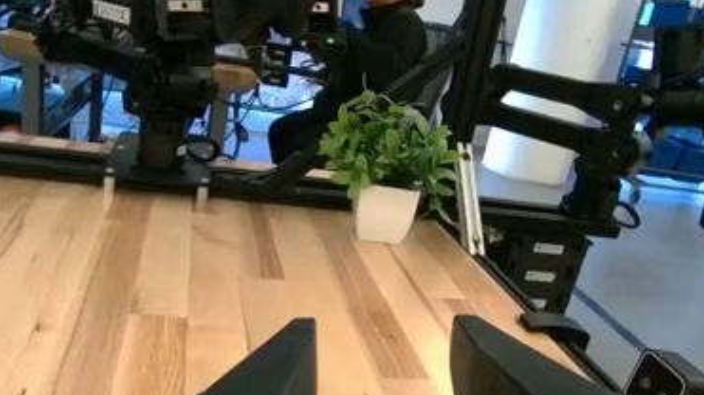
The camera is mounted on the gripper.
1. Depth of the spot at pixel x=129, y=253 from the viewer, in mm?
560 mm.
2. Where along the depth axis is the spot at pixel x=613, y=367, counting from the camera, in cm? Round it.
53 cm.
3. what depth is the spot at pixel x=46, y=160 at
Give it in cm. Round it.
72 cm.
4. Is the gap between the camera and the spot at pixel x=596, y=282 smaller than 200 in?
Yes.
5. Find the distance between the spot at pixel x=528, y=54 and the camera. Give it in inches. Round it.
149 in.
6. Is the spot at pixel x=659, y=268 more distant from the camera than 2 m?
Yes.
